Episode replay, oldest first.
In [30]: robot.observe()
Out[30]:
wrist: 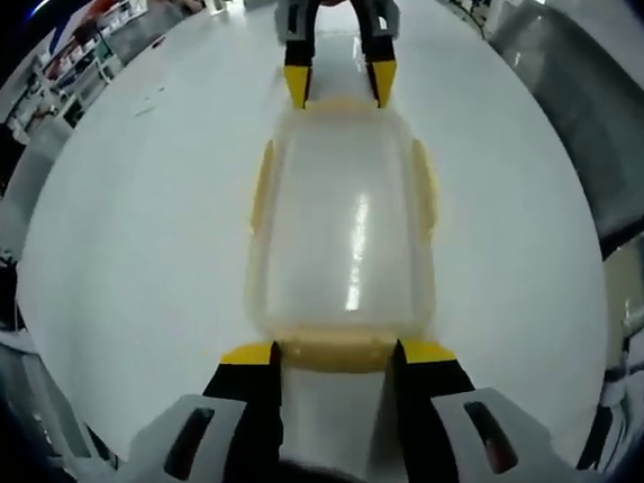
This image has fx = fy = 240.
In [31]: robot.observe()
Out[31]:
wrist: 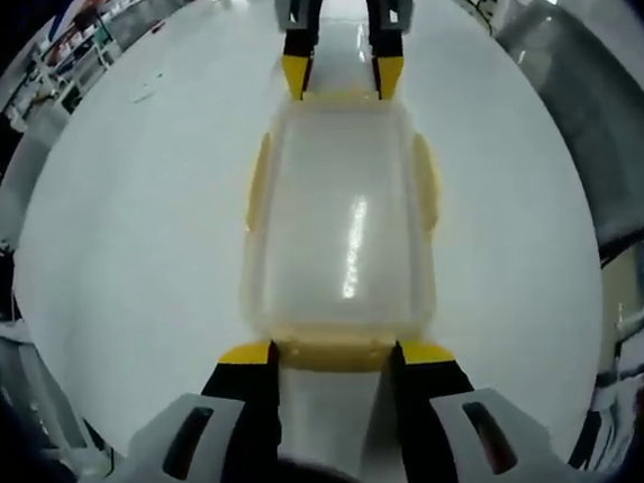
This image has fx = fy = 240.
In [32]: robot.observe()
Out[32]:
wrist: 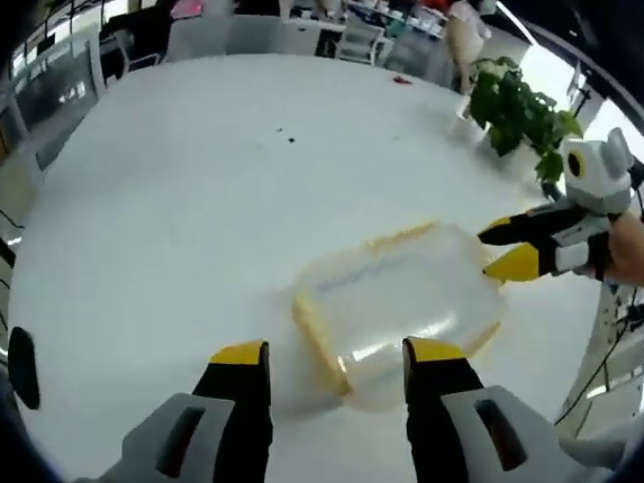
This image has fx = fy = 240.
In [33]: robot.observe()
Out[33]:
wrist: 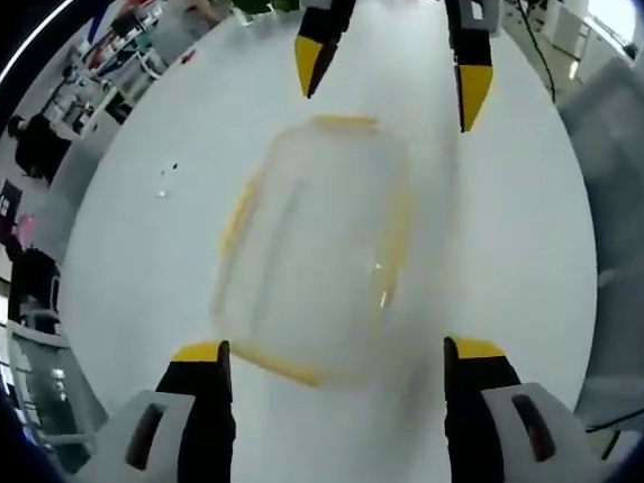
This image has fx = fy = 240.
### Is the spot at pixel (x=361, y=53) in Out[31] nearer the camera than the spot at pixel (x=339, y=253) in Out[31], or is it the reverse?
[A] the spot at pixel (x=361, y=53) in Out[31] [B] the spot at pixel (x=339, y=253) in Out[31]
[B] the spot at pixel (x=339, y=253) in Out[31]

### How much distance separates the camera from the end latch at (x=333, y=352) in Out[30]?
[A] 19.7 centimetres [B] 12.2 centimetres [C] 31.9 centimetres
[B] 12.2 centimetres

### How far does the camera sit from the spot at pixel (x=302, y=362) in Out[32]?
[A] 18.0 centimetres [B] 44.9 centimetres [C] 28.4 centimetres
[A] 18.0 centimetres

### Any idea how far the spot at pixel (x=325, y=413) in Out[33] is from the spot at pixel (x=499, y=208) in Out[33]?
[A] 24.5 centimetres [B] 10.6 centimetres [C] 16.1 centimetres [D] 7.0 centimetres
[A] 24.5 centimetres

